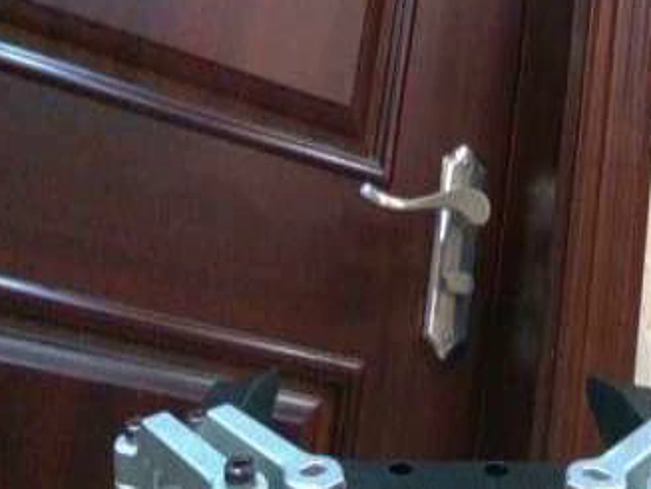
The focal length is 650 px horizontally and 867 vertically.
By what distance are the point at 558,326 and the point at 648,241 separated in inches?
4.06

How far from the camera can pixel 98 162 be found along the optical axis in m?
0.544

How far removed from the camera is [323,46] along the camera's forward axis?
58.3 cm

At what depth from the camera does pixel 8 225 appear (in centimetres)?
53.1

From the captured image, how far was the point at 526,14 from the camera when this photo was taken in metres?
0.616

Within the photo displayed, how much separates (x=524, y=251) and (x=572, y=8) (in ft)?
0.557

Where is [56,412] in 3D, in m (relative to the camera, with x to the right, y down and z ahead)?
(-0.204, 0.096, 0.533)

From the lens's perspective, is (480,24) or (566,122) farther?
(480,24)

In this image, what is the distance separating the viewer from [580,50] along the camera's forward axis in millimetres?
529

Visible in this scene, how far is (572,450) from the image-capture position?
1.607ft

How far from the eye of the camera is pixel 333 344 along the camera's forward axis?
57.3cm

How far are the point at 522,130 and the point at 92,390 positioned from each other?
406 millimetres

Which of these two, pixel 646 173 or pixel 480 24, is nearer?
pixel 646 173

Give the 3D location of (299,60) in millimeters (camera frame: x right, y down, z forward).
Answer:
(-22, -124, 578)

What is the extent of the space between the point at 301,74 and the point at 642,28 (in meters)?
0.298

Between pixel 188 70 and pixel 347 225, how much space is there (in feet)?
0.557

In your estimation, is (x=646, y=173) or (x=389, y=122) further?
(x=389, y=122)

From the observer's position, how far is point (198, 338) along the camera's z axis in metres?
0.551

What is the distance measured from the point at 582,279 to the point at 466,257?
11.4 centimetres

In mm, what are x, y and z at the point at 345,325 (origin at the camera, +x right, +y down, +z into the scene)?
(19, 52, 575)

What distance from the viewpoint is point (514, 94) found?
612 mm
